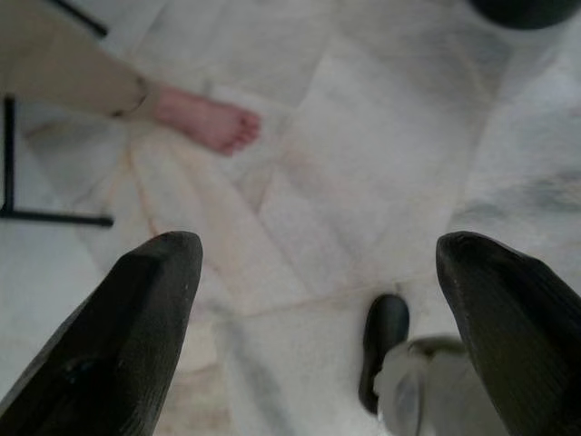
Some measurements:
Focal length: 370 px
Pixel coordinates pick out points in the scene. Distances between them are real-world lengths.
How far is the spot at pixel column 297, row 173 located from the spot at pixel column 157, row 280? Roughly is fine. About 583 mm
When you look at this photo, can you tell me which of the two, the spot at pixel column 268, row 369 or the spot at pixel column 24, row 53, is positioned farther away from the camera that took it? The spot at pixel column 268, row 369
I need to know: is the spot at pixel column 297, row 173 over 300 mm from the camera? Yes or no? Yes
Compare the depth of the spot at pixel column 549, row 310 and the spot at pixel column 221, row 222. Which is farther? The spot at pixel column 221, row 222
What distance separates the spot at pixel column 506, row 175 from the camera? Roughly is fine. About 604 mm
